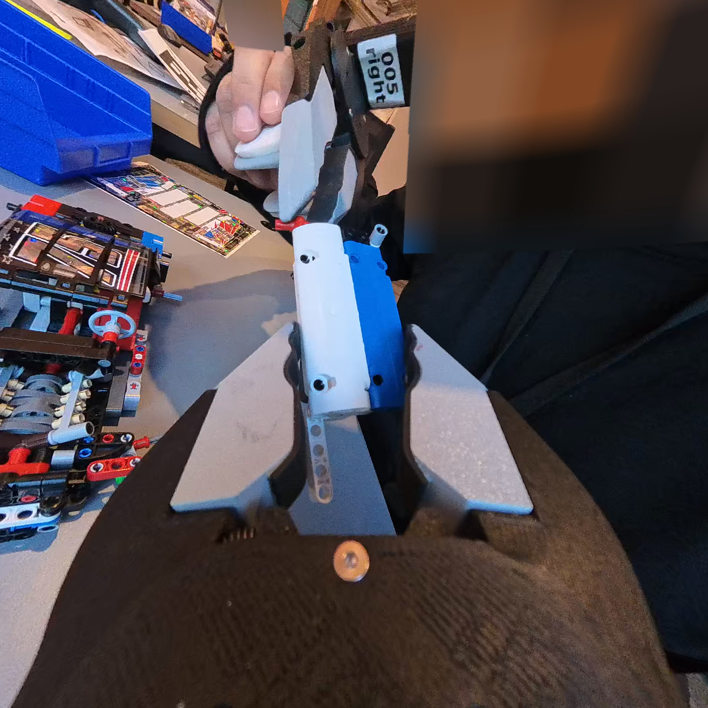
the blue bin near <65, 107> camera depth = 41.5 cm
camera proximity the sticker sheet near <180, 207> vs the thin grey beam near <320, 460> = The thin grey beam
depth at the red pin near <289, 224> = 15.3 cm
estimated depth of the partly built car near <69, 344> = 16.4 cm
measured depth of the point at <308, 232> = 14.8 cm
